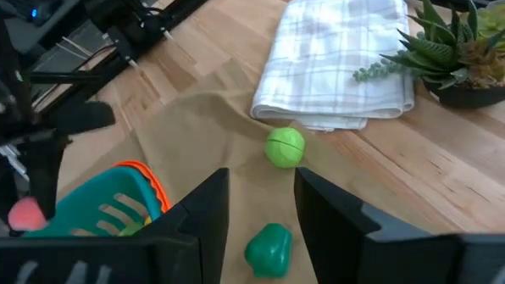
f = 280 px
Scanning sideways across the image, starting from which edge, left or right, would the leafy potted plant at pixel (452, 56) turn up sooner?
right
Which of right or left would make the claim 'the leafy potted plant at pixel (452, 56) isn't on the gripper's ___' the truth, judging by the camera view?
left
